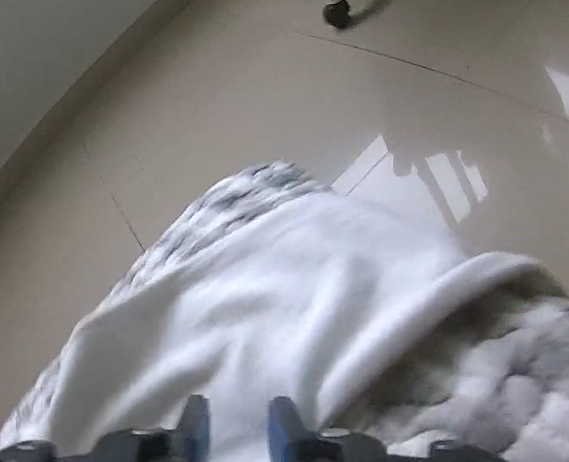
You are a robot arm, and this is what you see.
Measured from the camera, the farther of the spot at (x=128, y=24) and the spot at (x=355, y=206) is the spot at (x=128, y=24).
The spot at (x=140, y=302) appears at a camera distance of 22.7 centimetres.
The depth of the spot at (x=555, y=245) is 58.5 centimetres.
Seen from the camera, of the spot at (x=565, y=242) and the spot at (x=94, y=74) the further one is the spot at (x=94, y=74).
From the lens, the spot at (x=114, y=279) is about 105.5 centimetres away.
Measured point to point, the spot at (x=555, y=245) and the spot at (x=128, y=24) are 164.0 centimetres apart.
